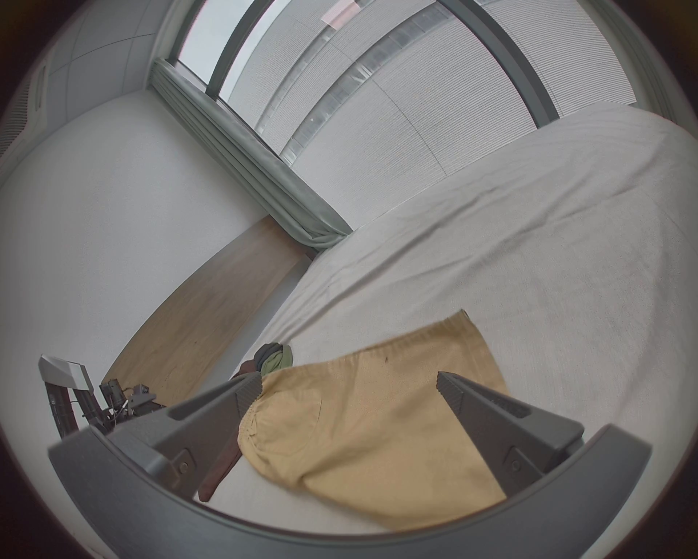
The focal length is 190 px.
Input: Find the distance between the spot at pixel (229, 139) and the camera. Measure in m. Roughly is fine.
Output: It's roughly 0.94m from the lens.
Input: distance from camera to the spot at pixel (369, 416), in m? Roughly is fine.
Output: The spot at pixel (369, 416) sits about 0.20m away.
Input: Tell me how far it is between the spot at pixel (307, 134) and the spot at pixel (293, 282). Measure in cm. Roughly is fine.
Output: roughly 94cm
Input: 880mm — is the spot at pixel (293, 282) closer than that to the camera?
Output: no
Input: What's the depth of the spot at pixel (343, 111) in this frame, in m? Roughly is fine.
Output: Approximately 0.82m.
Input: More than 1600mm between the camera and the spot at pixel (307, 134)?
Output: no
